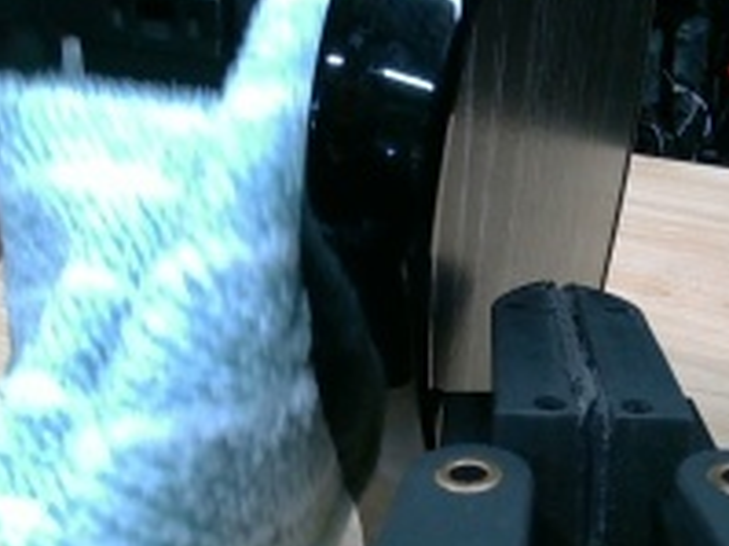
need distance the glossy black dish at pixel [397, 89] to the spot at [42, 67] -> 0.056 m.
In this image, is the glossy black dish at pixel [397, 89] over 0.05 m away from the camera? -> Yes.
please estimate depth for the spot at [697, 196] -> 0.491 m.
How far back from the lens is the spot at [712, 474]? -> 0.069 m.
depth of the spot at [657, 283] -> 0.401 m.
